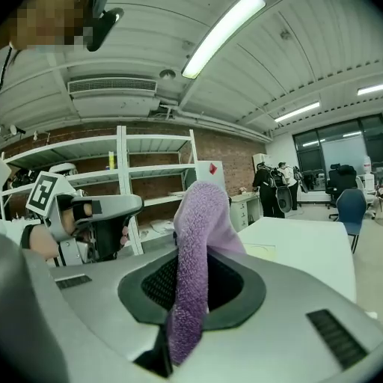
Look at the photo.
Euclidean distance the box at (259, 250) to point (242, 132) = 3.51 metres
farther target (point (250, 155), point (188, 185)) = point (250, 155)
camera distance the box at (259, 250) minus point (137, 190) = -1.55 metres
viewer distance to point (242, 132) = 2.96 metres
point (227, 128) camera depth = 2.66 metres
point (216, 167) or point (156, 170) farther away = point (216, 167)
